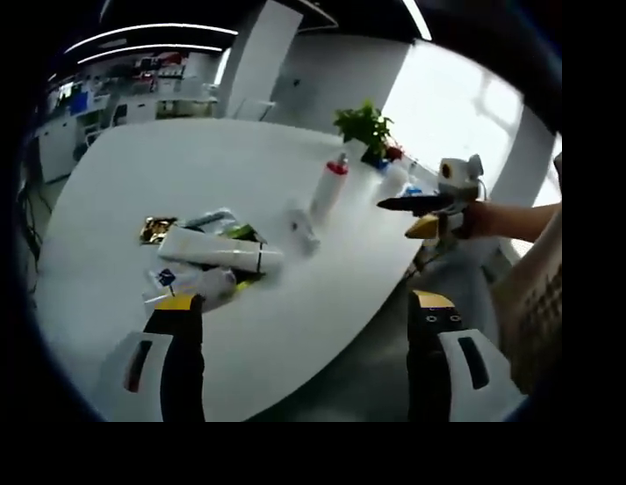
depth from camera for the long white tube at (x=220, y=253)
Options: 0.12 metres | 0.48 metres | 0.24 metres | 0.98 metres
0.24 metres

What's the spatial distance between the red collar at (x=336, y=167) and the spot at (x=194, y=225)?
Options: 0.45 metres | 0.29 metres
0.29 metres

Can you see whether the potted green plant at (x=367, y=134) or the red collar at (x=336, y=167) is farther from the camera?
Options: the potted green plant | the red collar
the potted green plant

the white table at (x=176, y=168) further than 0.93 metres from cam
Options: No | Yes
No

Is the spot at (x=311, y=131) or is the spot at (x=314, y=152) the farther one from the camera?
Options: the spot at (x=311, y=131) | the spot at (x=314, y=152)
the spot at (x=311, y=131)

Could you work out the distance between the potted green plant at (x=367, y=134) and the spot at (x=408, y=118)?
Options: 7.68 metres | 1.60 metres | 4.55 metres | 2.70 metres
1.60 metres

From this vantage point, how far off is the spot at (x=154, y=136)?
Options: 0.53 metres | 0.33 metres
0.53 metres

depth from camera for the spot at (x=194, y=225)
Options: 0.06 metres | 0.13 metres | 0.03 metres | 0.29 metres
0.29 metres

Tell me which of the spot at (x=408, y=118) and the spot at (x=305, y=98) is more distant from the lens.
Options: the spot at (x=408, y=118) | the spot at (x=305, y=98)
the spot at (x=305, y=98)

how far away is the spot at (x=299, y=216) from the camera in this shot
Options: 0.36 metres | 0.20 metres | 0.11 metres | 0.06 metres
0.36 metres

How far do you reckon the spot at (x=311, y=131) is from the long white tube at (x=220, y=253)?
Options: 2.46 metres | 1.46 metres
1.46 metres

